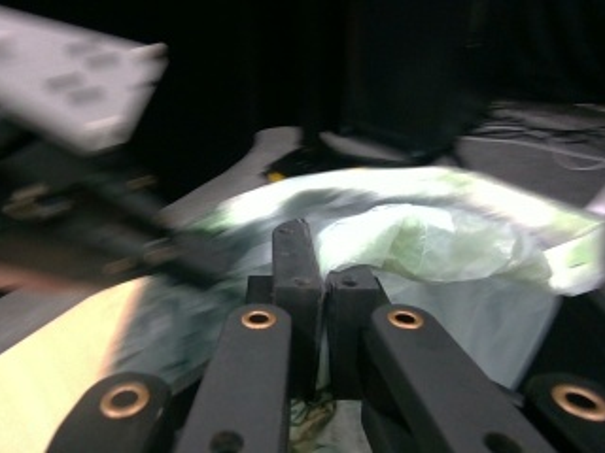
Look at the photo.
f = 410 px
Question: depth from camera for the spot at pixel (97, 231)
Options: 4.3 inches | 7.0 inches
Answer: 7.0 inches

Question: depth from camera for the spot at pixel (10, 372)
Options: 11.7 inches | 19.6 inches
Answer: 19.6 inches

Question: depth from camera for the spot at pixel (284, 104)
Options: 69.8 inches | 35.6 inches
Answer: 69.8 inches

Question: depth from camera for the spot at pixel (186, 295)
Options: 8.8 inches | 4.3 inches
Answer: 8.8 inches

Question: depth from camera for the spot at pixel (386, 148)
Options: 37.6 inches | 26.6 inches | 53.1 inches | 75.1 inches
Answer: 75.1 inches

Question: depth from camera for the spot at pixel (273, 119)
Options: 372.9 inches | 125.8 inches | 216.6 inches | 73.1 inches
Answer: 73.1 inches

